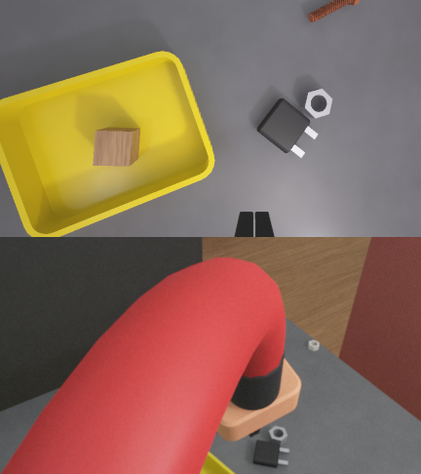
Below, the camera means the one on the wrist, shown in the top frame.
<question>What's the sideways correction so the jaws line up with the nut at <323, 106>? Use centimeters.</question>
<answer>right: 6.9</answer>
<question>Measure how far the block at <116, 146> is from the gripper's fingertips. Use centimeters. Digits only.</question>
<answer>13.7</answer>
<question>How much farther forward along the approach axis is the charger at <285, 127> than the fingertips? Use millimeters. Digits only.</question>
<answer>130</answer>
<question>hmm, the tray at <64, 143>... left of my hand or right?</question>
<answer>left</answer>
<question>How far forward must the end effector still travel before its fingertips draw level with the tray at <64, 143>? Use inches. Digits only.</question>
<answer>4.1</answer>
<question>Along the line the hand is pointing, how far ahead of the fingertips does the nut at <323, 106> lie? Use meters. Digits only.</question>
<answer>0.148</answer>
